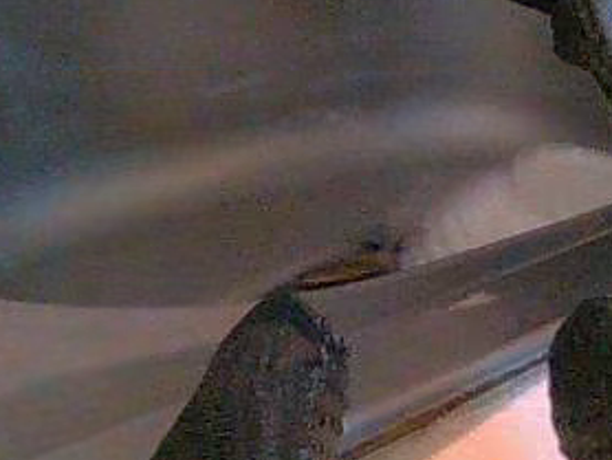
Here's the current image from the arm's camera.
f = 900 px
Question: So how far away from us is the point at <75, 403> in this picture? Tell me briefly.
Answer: The distance from the camera to the point at <75, 403> is 13.4 centimetres.

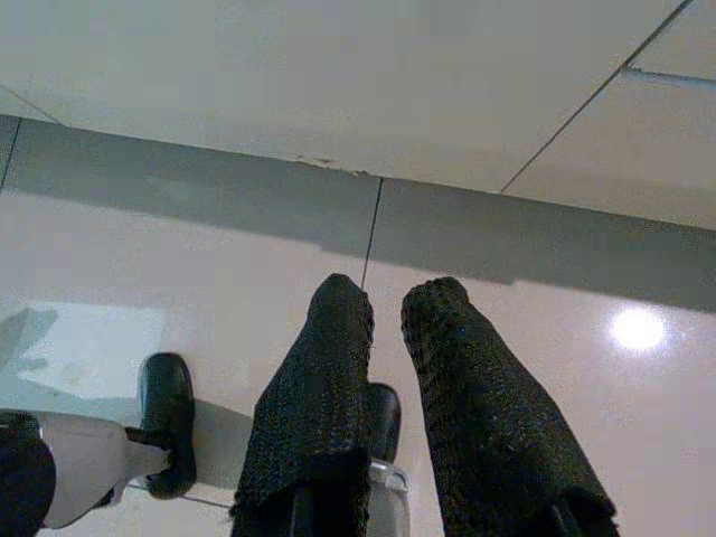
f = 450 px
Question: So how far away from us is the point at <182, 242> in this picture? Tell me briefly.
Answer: The distance from the camera to the point at <182, 242> is 67.6 centimetres.

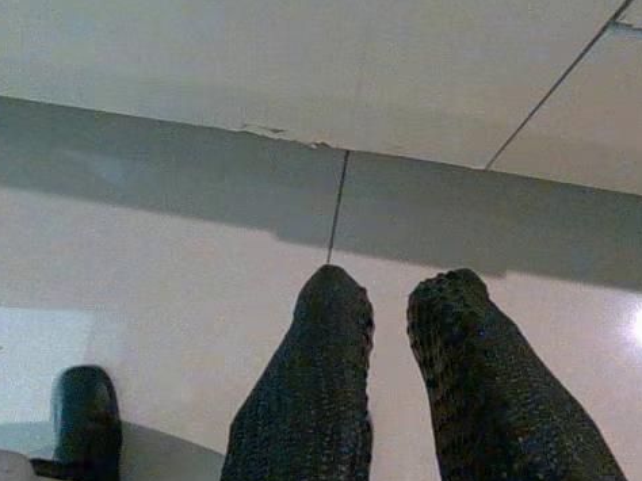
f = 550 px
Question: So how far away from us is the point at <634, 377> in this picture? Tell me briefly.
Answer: The distance from the camera to the point at <634, 377> is 63.2 centimetres.

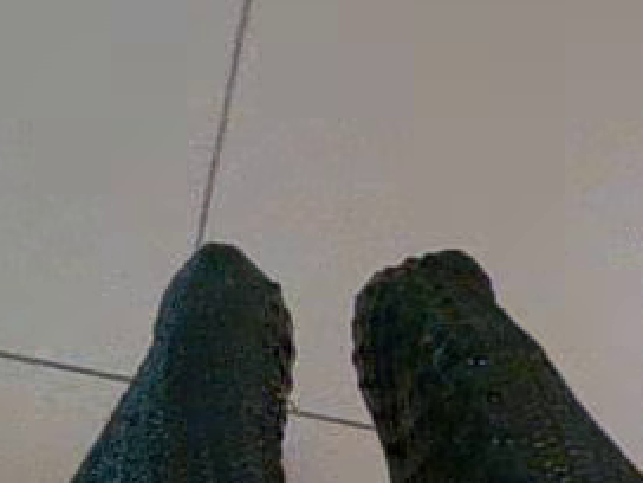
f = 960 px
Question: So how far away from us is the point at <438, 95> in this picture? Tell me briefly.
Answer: The distance from the camera to the point at <438, 95> is 68.1 centimetres.

